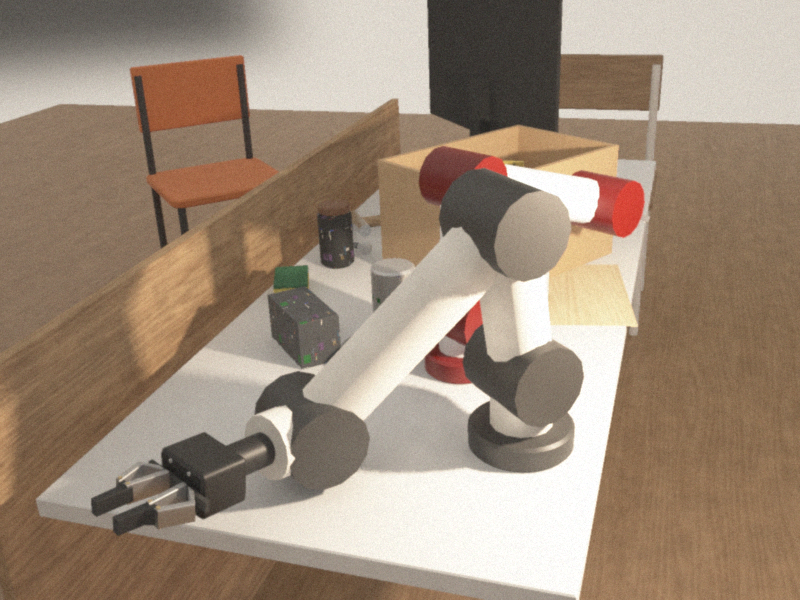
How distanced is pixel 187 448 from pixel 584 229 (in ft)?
3.197

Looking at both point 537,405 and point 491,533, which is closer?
point 491,533

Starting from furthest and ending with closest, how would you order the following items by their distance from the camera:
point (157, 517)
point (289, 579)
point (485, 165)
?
point (289, 579) > point (485, 165) > point (157, 517)

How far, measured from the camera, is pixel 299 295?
1.446m

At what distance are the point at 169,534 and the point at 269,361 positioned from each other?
15.94 inches

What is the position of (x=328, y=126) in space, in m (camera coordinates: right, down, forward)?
(-0.483, -1.172, 5.987)

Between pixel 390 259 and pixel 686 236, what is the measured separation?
8.604ft

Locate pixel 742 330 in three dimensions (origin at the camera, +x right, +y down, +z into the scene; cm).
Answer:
(114.2, 10.2, 295.6)

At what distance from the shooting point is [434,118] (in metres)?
6.087

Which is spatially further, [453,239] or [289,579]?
[289,579]

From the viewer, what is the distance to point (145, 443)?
3.939 ft

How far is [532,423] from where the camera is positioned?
1.080 m

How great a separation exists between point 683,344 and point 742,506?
2.799 ft

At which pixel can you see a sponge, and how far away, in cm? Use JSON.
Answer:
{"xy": [290, 278], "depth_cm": 164.2}

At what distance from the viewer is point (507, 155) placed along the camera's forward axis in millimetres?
1864

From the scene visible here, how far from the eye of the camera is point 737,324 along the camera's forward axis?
2.998m

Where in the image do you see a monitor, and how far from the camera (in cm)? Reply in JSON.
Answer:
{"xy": [495, 63], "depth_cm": 202.3}

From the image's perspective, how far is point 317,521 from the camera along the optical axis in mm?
1033

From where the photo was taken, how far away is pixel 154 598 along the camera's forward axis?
4.943 feet
